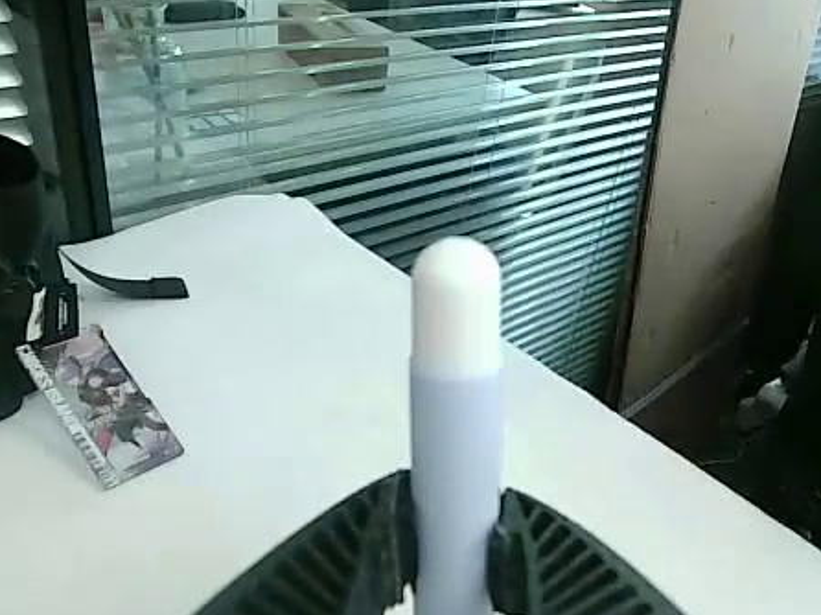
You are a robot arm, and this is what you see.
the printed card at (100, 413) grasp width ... 42 mm
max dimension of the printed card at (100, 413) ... 79 mm
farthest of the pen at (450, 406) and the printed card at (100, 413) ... The printed card
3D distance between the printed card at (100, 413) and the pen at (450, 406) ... 351 mm
